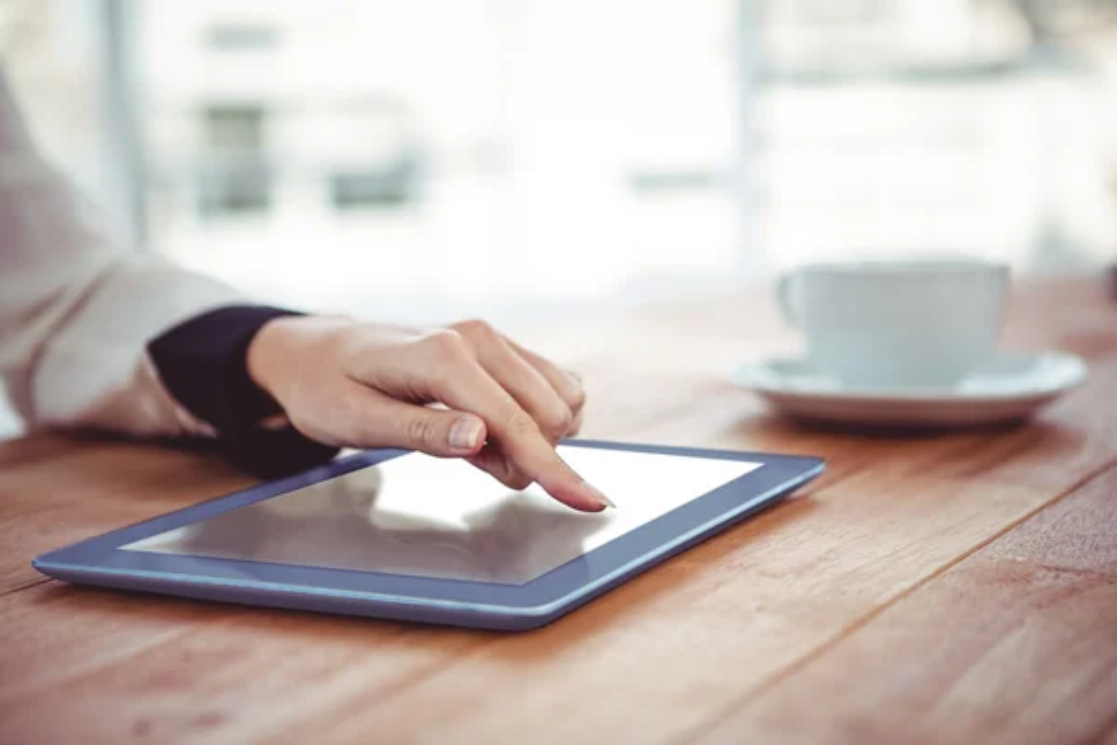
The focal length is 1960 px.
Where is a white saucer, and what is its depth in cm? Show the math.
Location: (916, 405)
Endpoints: (741, 386), (1084, 379)
Size in the image = sqrt((1084 - 741)^2 + (386 - 379)^2) = 343 px
Real size: about 15.4 cm
Distance = focal length * real size / size in the image = 1960 * 15.4 / 343 = 88.0 cm
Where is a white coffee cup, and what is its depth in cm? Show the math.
Location: (898, 319)
Endpoints: (788, 319), (1002, 317)
Size in the image = sqrt((1002 - 788)^2 + (319 - 317)^2) = 214 px
Real size: about 9.8 cm
Distance = focal length * real size / size in the image = 1960 * 9.8 / 214 = 89.8 cm
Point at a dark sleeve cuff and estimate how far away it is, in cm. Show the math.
Location: (231, 390)
Endpoints: (185, 321), (291, 472)
Size in the image = sqrt((291 - 185)^2 + (472 - 321)^2) = 184 px
Real size: about 7.9 cm
Distance = focal length * real size / size in the image = 1960 * 7.9 / 184 = 84.2 cm
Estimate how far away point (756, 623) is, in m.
0.60
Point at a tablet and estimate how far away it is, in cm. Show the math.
Location: (436, 537)
Endpoints: (40, 570), (821, 470)
Size in the image = sqrt((821 - 40)^2 + (570 - 470)^2) = 787 px
Real size: about 26.7 cm
Distance = focal length * real size / size in the image = 1960 * 26.7 / 787 = 66.5 cm
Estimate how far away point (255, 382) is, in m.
0.83
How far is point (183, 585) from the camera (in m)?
0.63
